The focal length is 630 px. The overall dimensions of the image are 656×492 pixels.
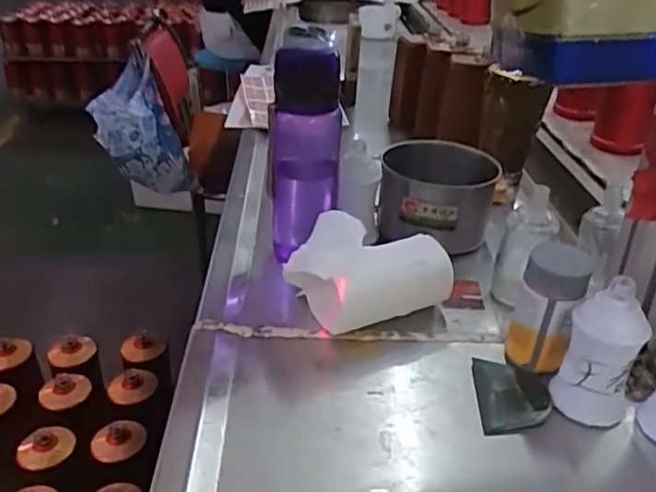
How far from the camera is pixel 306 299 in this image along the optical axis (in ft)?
2.100

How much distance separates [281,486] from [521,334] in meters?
0.248

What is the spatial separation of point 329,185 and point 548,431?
0.317m

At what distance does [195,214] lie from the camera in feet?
7.046

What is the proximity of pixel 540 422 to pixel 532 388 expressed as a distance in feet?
0.103

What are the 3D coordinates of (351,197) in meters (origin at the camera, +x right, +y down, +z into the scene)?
(0.029, -0.059, 0.768)

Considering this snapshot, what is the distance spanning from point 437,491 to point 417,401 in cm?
8.5

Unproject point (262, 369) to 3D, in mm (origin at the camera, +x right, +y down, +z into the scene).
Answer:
(-58, 109, 558)

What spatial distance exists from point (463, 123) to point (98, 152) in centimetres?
183.8

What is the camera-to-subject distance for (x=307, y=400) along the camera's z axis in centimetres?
53.3

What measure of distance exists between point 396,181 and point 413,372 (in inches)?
9.60

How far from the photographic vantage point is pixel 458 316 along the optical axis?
635 mm

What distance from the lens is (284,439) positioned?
0.485m

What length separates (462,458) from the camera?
477 millimetres

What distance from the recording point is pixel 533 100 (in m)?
0.854

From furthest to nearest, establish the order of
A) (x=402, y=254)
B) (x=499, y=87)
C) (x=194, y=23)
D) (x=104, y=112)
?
(x=194, y=23) → (x=104, y=112) → (x=499, y=87) → (x=402, y=254)

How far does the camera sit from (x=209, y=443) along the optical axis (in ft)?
1.502

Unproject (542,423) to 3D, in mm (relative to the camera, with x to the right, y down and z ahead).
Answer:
(172, 142, 507)

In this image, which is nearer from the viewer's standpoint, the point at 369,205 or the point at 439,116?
the point at 369,205

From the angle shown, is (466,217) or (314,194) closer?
(314,194)

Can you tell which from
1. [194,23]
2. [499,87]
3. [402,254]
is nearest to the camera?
[402,254]

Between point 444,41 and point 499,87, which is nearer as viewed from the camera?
point 499,87

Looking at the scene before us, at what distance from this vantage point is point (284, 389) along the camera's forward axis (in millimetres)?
545
